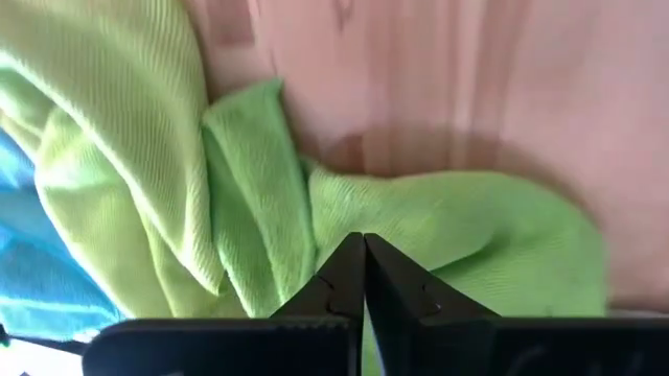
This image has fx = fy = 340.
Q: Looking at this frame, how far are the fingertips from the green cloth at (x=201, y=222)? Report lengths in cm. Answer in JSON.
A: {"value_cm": 8.7}
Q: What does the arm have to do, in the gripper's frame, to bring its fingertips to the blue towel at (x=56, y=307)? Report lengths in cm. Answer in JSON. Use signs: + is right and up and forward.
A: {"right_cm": -22.2, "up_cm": -11.4, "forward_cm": 11.0}
